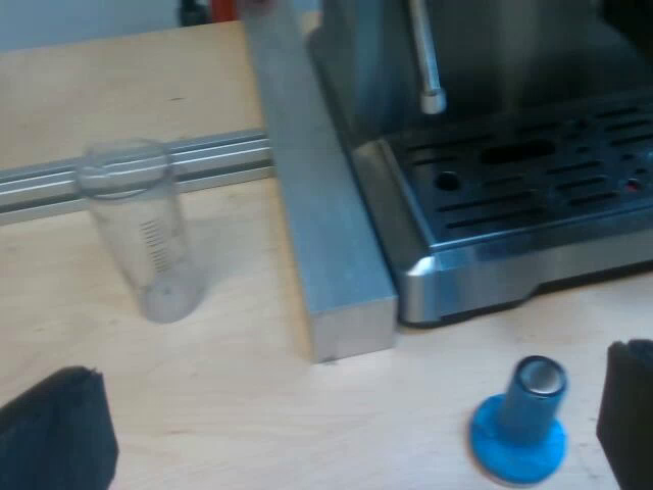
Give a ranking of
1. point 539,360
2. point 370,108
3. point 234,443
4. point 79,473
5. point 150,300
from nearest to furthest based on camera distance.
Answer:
point 79,473, point 539,360, point 234,443, point 150,300, point 370,108

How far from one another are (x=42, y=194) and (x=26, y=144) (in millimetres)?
97

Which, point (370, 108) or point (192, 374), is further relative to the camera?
point (370, 108)

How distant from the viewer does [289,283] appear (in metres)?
0.419

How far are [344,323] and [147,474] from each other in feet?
0.435

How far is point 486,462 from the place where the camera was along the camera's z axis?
321 mm

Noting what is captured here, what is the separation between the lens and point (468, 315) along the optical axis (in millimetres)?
395

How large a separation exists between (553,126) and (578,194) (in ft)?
0.241

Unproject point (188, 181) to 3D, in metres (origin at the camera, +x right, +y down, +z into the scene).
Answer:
(-0.115, -0.062, 0.485)

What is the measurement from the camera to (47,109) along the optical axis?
57.2 cm

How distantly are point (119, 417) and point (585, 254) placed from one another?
28.9 centimetres

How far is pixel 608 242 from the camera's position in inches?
14.58

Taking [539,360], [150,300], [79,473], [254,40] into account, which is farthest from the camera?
[254,40]

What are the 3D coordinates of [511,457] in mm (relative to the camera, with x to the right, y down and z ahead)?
(90, 100, 316)

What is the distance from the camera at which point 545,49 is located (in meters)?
0.418

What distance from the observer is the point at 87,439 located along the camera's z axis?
4.33 inches

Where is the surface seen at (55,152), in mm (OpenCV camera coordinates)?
(-236, -91, 527)

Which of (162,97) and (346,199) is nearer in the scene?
(346,199)

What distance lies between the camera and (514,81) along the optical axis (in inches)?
16.94

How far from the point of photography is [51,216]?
472 mm

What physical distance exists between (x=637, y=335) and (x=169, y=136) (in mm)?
394

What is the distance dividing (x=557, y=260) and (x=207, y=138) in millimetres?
281
